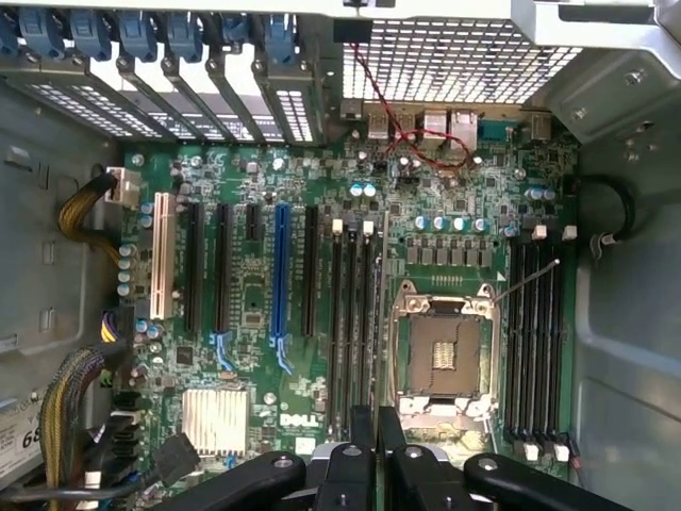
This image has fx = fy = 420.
the spot at pixel (x=633, y=422) z distance from camera	23 cm
the spot at pixel (x=591, y=418) camera depth	27 cm
the socket seen at (x=442, y=357) depth (from camera)	29 cm
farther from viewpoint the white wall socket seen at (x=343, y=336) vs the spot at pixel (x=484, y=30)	can't see any white wall socket
